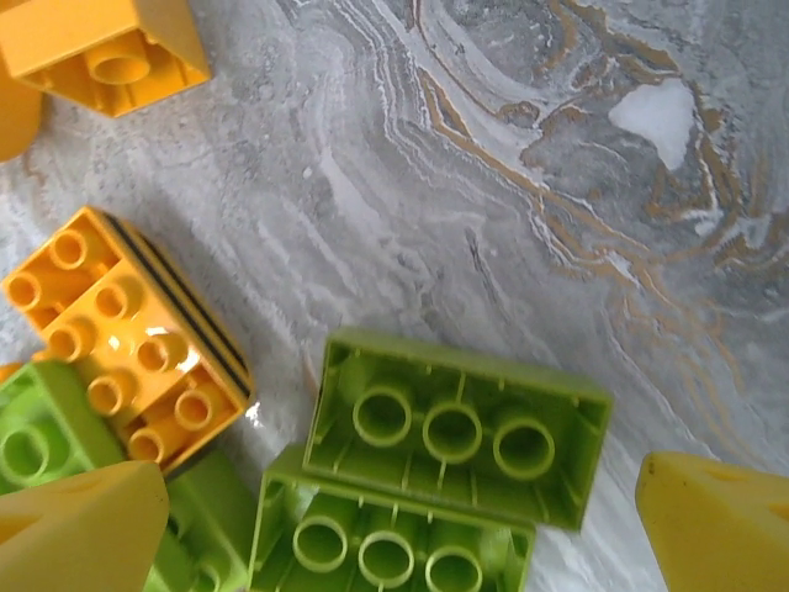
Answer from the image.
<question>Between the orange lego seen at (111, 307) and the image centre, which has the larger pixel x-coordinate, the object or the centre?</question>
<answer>the centre</answer>
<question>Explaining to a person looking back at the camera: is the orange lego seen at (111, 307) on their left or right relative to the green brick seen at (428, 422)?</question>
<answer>right</answer>
